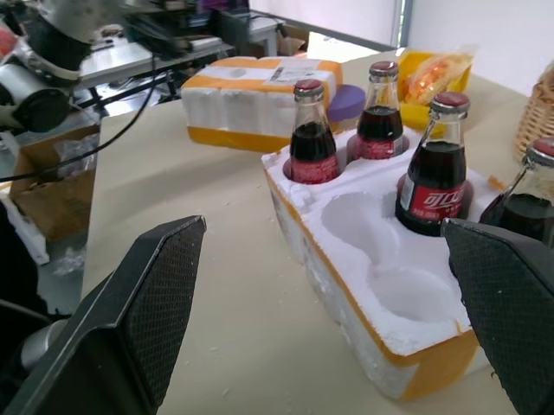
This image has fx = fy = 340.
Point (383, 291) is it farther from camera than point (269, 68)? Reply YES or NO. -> NO
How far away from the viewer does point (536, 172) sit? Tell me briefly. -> About 0.21 metres from the camera.
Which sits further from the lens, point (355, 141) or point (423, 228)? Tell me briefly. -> It would be point (355, 141).
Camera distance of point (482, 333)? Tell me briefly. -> I'd say 0.08 metres.
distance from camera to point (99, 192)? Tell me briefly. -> About 0.54 metres.
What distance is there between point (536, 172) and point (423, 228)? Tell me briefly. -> It comes to 0.10 metres.
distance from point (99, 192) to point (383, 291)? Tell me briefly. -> That's roughly 0.47 metres.
